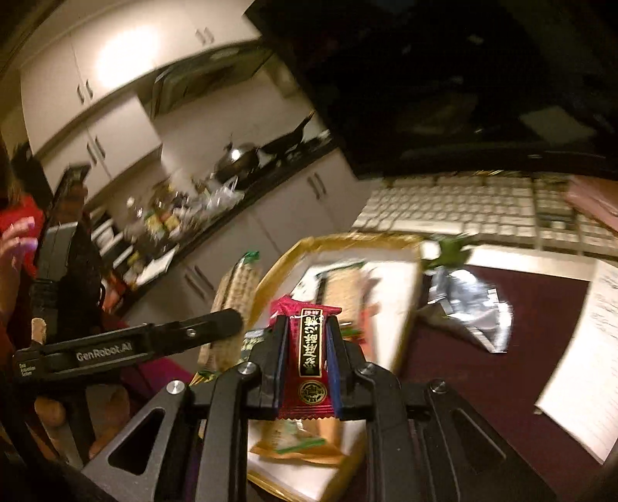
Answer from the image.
I need the actual distance from pixel (158, 210) to pixel (232, 435), not the on-screen one. In mm, please. Number only.
1255
Where in the image can you see the red candy packet?
(306, 347)
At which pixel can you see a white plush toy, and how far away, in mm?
white plush toy not visible
What distance separates the tray from the camera in mm? Number only.
266
